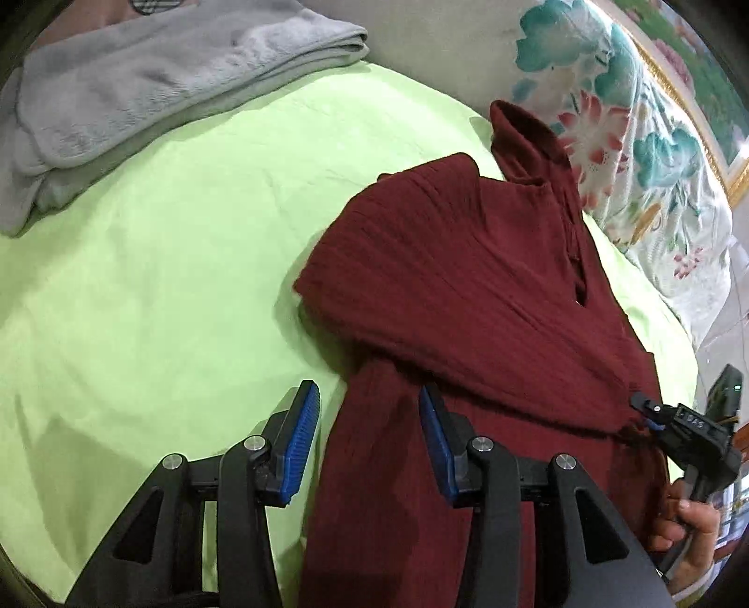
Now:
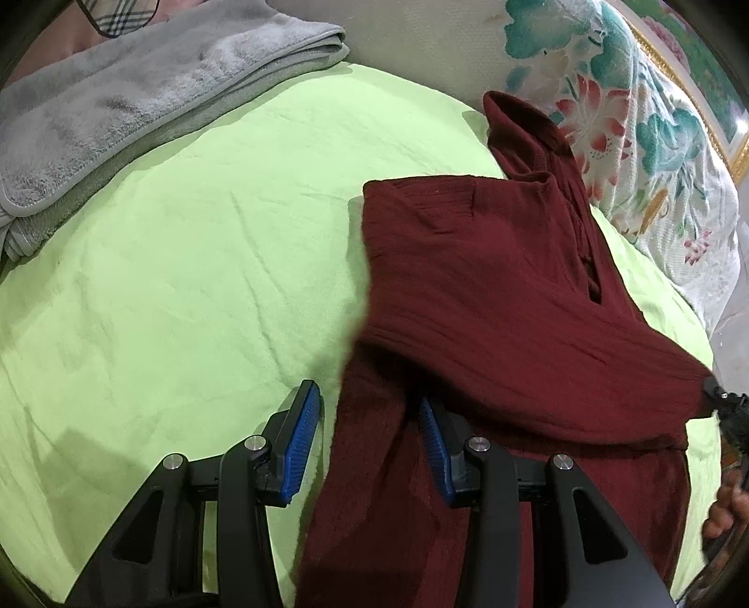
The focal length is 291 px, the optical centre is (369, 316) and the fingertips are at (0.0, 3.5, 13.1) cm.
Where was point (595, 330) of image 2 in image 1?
[578, 323]
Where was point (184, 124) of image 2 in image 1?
[218, 103]
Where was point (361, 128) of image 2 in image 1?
[378, 124]
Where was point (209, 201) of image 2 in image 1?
[243, 175]
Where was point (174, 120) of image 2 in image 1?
[211, 99]
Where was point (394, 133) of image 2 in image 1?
[407, 131]
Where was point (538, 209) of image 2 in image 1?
[532, 211]
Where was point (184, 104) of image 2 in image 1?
[220, 85]
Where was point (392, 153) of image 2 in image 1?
[405, 149]
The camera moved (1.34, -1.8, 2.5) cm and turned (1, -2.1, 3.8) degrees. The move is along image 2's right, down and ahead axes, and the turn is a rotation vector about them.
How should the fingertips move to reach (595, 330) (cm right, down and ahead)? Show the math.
Same point in image 1: (578, 323)
Lens distortion: too large to triangulate
Estimated depth ≈ 18.7 cm
Right of the camera ≈ 18.7 cm
Down from the camera ≈ 1.2 cm
Offset = (right, down, depth) - fingertips = (18.7, 1.2, 18.7) - (0.0, 3.5, 13.1) = (18.7, -2.3, 5.6) cm
Between the fingers? no
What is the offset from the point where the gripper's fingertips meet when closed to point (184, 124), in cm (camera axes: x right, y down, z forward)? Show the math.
Same point in image 1: (218, 103)
Lens distortion: too large to triangulate
Estimated depth ≈ 17.6 cm
Right of the camera ≈ -16.5 cm
Down from the camera ≈ -17.2 cm
Offset = (right, down, depth) - fingertips = (-16.5, -17.2, 17.6) - (0.0, 3.5, 13.1) = (-16.5, -20.7, 4.5) cm
Between the fingers? no
